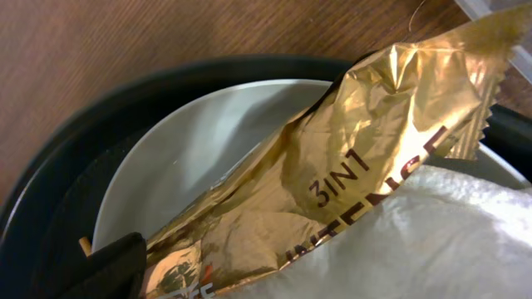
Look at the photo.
If the end effector travels 5 cm straight along where it's pointed, does it stop short of the round black tray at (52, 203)? Reply YES or NO. YES
If the end effector travels 8.1 cm straight along where it's pointed, does it stop short of the plate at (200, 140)? Reply YES or NO. NO
How far should you strafe to line up with the plate in cm? A rough figure will do. 3 cm to the left
How much do the fingers need to go left or right to get in line with the round black tray in cm? A rough figure will do. 13 cm to the left
vertical offset, wrist-cam image, gripper line to the plate
Answer in cm. A rough figure will do. 3 cm up
